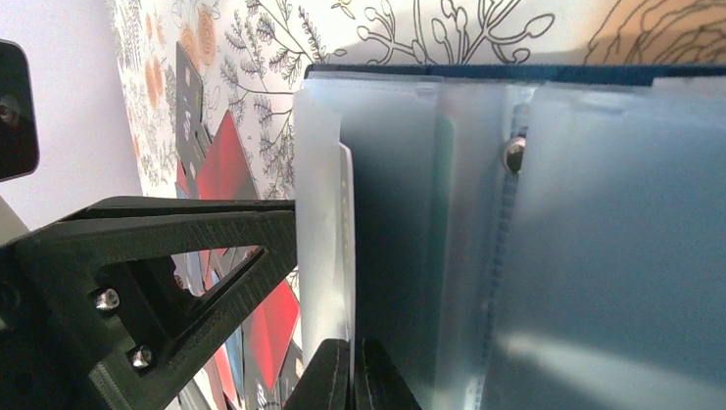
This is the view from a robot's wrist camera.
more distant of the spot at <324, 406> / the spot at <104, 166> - the spot at <104, 166>
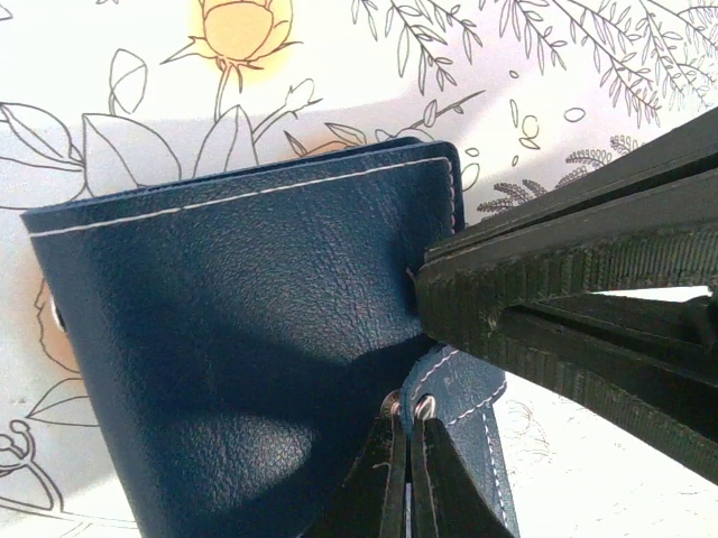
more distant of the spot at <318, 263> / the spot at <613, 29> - the spot at <613, 29>
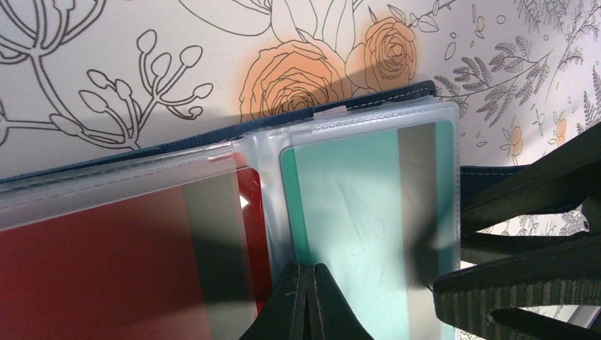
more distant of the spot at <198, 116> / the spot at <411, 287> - the spot at <411, 287>
